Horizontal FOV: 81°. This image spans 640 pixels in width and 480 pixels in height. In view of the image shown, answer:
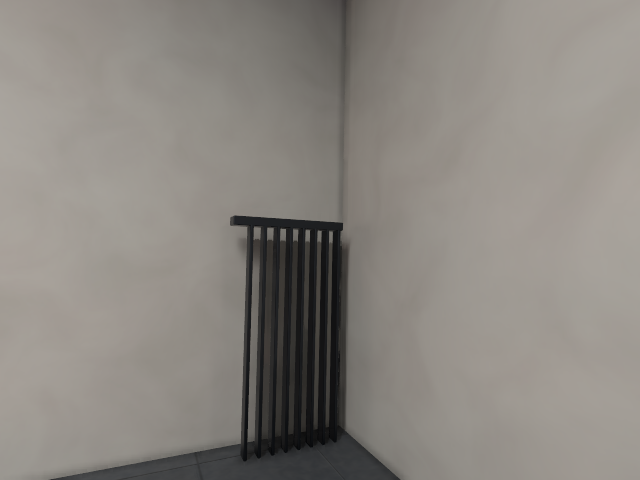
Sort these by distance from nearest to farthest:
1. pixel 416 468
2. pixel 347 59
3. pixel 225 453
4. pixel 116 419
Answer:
pixel 416 468 < pixel 116 419 < pixel 225 453 < pixel 347 59

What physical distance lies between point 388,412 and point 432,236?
29.71 inches

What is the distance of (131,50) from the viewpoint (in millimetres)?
1572

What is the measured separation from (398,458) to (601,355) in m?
0.926

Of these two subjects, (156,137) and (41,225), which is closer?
(41,225)

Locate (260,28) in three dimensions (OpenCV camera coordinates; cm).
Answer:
(-28.8, -102.5, 181.4)

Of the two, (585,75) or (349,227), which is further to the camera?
(349,227)

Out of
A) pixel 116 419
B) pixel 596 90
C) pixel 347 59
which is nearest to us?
pixel 596 90

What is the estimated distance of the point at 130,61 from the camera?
5.146 ft

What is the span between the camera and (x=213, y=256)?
5.514 ft

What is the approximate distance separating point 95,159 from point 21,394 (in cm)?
92.0

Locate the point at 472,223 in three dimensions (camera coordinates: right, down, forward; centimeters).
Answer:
(47.9, -5.2, 117.5)

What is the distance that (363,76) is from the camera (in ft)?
5.989

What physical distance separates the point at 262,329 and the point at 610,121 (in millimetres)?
1342

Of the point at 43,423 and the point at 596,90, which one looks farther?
the point at 43,423

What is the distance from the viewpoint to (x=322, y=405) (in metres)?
1.710

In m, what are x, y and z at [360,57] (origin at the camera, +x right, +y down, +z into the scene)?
(0.201, -0.907, 1.860)

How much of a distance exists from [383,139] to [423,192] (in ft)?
1.255

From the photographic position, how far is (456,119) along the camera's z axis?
1255 millimetres

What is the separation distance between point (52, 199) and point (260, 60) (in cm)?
109.1

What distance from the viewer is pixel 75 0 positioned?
1.493 meters

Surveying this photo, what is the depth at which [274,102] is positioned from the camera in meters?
1.830

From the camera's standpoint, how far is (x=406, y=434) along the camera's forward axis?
142.4cm
